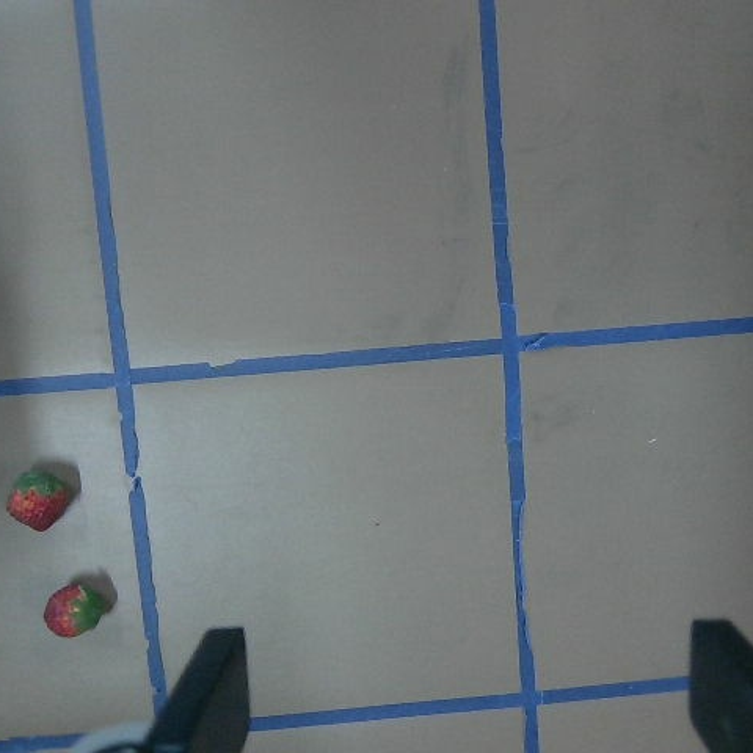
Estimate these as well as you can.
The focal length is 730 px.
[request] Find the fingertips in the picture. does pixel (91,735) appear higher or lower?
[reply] Pixel (91,735) is lower in the picture.
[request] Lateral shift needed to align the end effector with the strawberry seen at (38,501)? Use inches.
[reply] 9.2 in left, roughly.
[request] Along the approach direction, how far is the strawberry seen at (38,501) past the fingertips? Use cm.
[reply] Estimated 26.5 cm.
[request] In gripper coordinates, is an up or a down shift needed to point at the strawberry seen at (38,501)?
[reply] It's down in the gripper's frame.
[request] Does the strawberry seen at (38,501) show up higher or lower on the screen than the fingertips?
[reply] In the picture, the strawberry seen at (38,501) appears higher than the fingertips.
